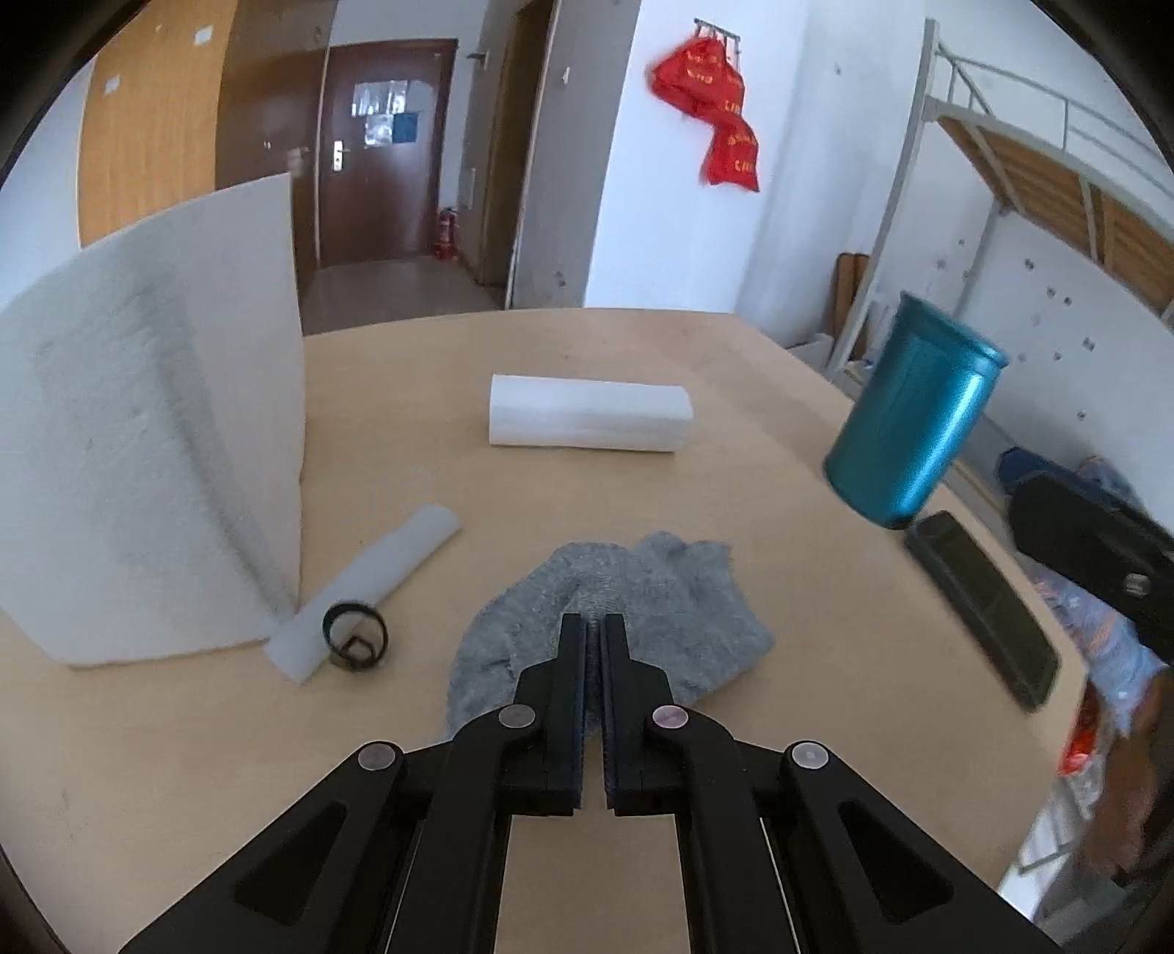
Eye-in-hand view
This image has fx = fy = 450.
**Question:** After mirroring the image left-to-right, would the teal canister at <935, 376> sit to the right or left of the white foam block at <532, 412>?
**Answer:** left

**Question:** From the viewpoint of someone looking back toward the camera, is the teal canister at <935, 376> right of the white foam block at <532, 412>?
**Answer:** no

